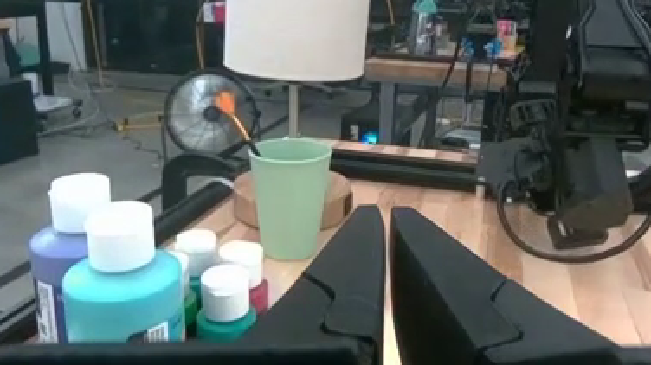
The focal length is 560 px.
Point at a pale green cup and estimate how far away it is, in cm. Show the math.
Pixel: (296, 213)
Edges: (290, 139), (290, 260)
Apparent size = 260 - 139 = 121 px
Actual size: about 12.0 cm
Depth = focal length * actual size / apparent size = 560 * 12.0 / 121 = 55.5 cm
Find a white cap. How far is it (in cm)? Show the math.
Pixel: (120, 224)
Edges: (118, 203), (123, 270)
Apparent size = sqrt((123 - 118)^2 + (270 - 203)^2) = 67 px
Actual size: about 2.9 cm
Depth = focal length * actual size / apparent size = 560 * 2.9 / 67 = 24.2 cm
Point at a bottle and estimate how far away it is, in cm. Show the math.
Pixel: (123, 291)
Edges: (68, 272), (179, 272)
Apparent size = 179 - 68 = 111 px
Actual size: about 4.7 cm
Depth = focal length * actual size / apparent size = 560 * 4.7 / 111 = 23.7 cm
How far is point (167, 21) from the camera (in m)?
4.900
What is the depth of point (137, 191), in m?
2.981
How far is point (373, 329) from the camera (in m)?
0.061
